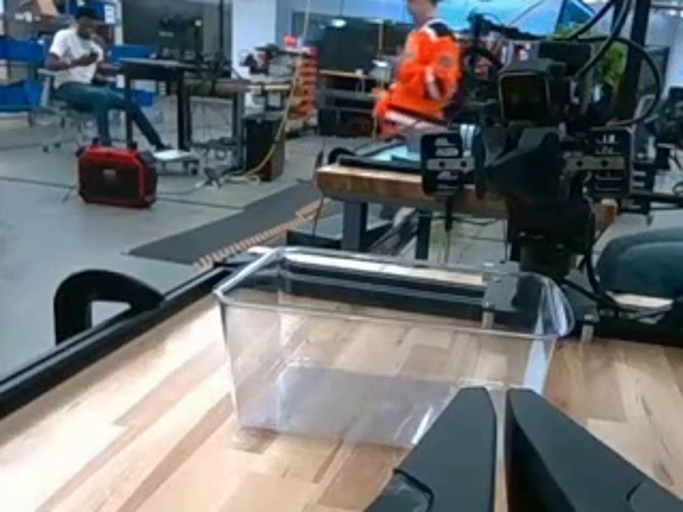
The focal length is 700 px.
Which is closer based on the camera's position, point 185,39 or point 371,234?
point 371,234

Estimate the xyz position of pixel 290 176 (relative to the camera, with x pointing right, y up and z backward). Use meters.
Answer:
(-0.399, 0.646, -5.917)

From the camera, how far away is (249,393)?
1.677 feet

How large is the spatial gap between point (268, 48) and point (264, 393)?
5.197 metres

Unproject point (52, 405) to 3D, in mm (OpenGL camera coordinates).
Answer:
(-208, -110, -537)

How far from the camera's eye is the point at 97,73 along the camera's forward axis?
561.8cm

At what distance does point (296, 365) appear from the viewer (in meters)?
0.494

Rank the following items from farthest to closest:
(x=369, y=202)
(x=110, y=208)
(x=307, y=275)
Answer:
(x=110, y=208) > (x=369, y=202) > (x=307, y=275)

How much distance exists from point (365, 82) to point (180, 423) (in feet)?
16.463

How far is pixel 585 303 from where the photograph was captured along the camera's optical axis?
732mm

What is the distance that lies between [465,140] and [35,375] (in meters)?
0.387

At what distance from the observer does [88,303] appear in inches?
27.70

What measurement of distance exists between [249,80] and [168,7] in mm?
783

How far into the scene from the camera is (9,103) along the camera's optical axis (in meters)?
5.753

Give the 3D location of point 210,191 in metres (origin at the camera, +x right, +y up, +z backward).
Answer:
(-0.956, 0.475, -5.479)

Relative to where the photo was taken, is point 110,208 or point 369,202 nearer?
point 369,202

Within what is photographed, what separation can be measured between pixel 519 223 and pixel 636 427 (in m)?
0.262

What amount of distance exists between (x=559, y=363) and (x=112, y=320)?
16.60 inches

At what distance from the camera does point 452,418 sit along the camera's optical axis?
9.0 cm

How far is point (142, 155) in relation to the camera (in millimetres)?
5017

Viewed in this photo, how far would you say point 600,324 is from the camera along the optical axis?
0.719 metres

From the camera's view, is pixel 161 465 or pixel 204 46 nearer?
pixel 161 465

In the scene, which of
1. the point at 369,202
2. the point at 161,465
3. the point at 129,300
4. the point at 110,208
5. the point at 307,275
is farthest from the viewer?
the point at 110,208
